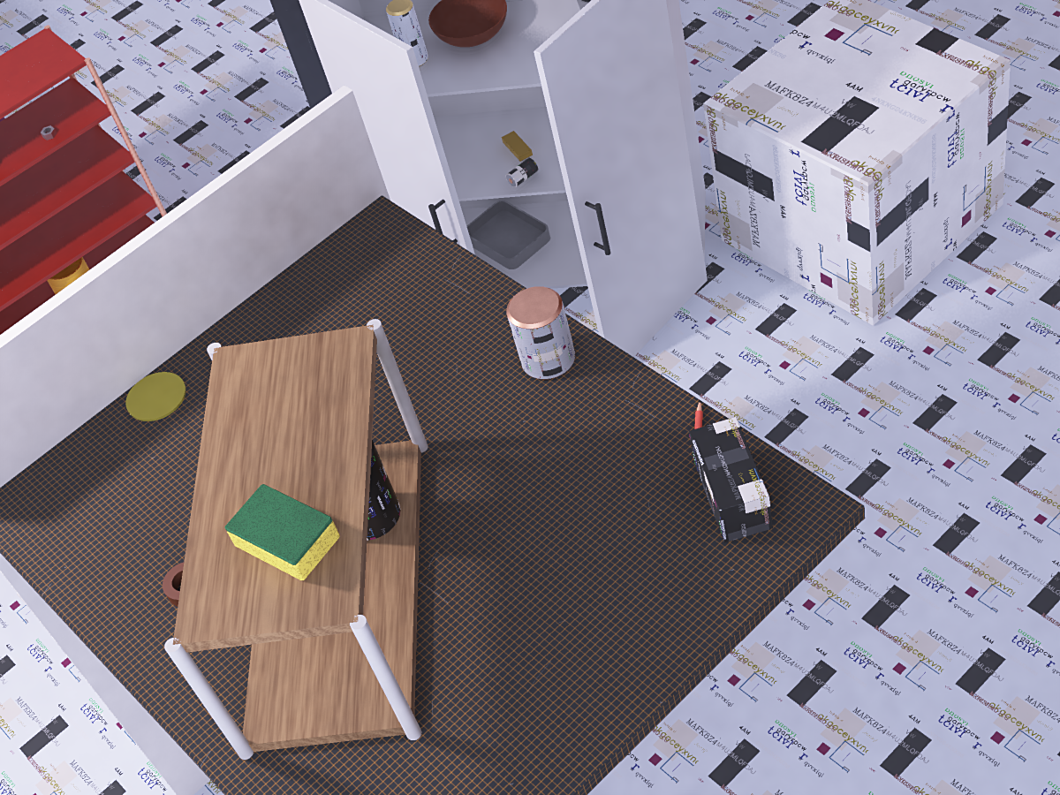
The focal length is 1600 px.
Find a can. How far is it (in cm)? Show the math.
Location: (541, 332)
Endpoints: (529, 288), (552, 377)
Apparent span = sqrt((552 - 529)**2 + (377 - 288)**2) = 92 px
True span ~ 12.4 cm
Distance = focal length * true span / apparent span = 1600 * 12.4 / 92 = 215.7 cm
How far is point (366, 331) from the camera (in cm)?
191.6
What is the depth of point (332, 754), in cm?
183.6
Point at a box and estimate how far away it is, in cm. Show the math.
Location: (730, 480)
Endpoints: (711, 425), (752, 533)
Apparent span = sqrt((752 - 711)**2 + (533 - 425)**2) = 116 px
True span ~ 14.1 cm
Distance = focal length * true span / apparent span = 1600 * 14.1 / 116 = 194.5 cm
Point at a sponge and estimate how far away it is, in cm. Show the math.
Location: (283, 532)
Endpoints: (239, 508), (324, 553)
Apparent span = sqrt((324 - 239)**2 + (553 - 508)**2) = 96 px
True span ~ 10.9 cm
Distance = focal length * true span / apparent span = 1600 * 10.9 / 96 = 181.7 cm
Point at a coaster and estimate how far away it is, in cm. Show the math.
Location: (155, 397)
Endpoints: (128, 410), (183, 382)
Apparent span = sqrt((183 - 128)**2 + (410 - 382)**2) = 62 px
True span ~ 8.5 cm
Distance = focal length * true span / apparent span = 1600 * 8.5 / 62 = 219.4 cm
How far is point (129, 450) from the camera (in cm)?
219.9
